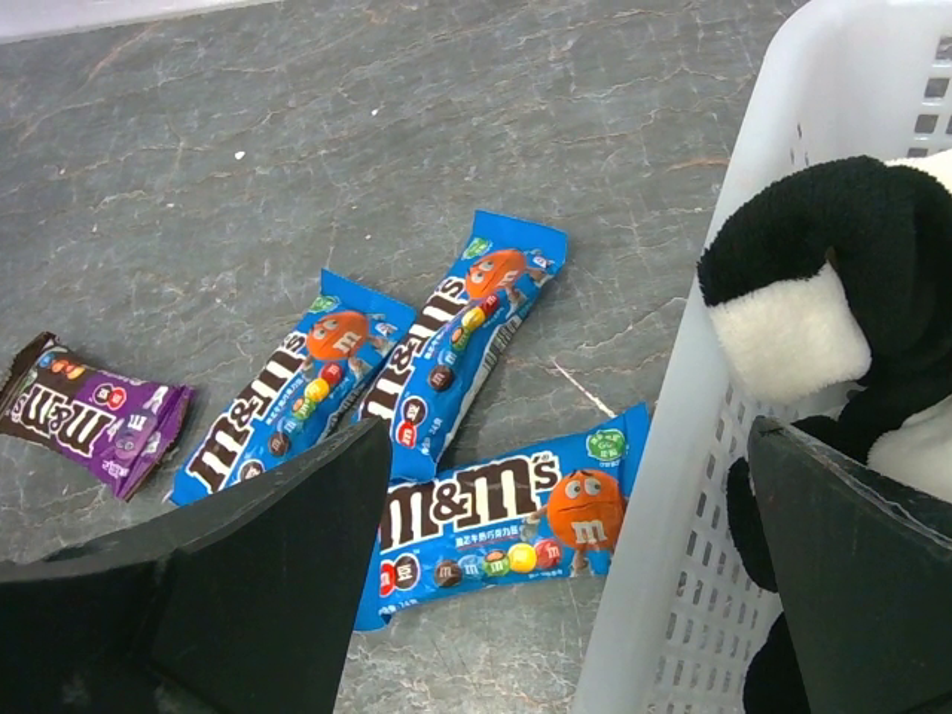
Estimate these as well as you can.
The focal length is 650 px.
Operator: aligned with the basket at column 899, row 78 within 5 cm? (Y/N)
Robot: N
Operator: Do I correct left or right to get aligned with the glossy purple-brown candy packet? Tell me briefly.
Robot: My answer: left.
